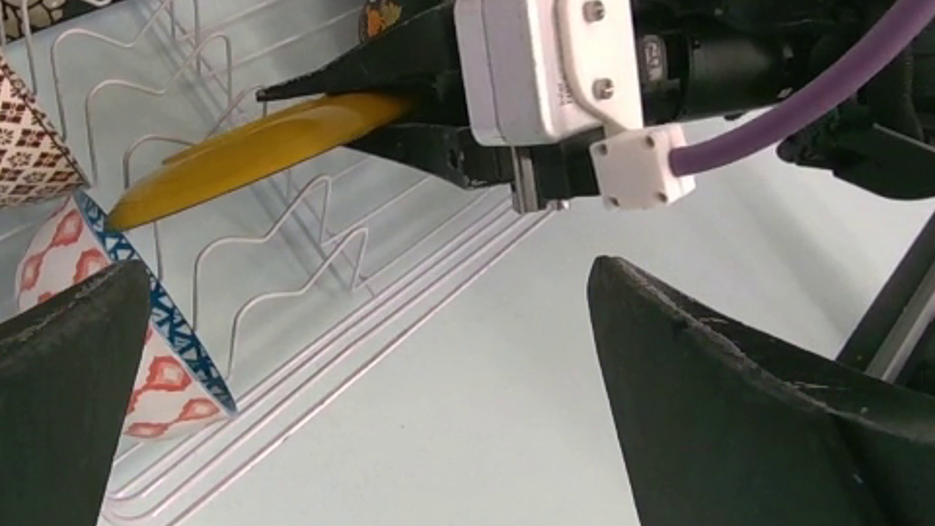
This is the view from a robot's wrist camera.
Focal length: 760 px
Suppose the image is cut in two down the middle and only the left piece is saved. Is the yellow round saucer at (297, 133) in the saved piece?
yes
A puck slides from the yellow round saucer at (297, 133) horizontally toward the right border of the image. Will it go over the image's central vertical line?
yes
